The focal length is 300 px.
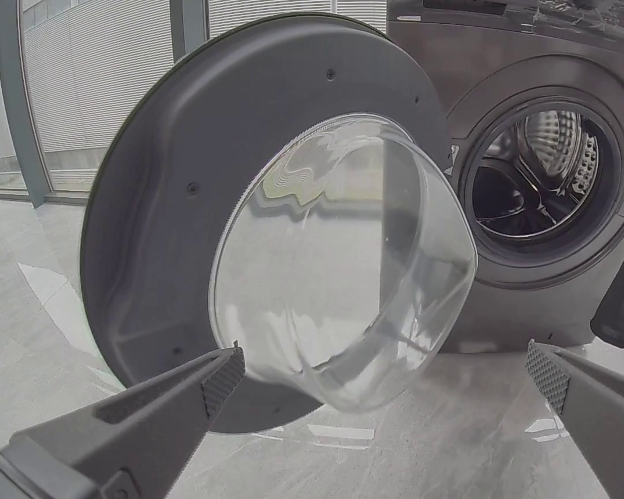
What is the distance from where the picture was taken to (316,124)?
0.710ft

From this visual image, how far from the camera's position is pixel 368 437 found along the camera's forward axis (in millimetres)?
573

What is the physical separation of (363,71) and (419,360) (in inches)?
12.05

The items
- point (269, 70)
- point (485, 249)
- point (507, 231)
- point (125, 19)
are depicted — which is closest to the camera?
point (269, 70)

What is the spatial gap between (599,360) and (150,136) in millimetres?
991

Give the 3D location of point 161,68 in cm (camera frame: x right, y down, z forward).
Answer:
(-67.3, -72.4, 109.6)

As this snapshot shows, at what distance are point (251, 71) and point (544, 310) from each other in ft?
2.337

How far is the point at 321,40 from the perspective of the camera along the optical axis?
18.4 centimetres

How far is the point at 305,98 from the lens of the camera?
0.200 metres

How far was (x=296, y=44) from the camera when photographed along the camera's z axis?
0.577 feet

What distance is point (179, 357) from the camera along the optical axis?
0.731ft

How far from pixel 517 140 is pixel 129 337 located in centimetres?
82.0

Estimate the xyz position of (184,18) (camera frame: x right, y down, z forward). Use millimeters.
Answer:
(-526, -828, 912)

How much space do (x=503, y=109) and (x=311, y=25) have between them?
34.4 centimetres

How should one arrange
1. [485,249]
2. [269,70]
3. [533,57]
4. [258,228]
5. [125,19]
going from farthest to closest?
[125,19] → [485,249] → [533,57] → [258,228] → [269,70]

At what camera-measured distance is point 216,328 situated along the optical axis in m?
0.236

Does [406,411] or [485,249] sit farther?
[406,411]

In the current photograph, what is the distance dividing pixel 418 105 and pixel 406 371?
29.4cm

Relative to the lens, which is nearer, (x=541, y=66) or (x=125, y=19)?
(x=541, y=66)

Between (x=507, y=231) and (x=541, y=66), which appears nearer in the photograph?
(x=541, y=66)

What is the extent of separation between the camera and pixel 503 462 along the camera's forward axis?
46.1 cm

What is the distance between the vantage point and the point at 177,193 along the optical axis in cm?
17.4

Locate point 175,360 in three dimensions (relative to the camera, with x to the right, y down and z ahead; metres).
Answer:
(-0.104, 0.084, 0.221)
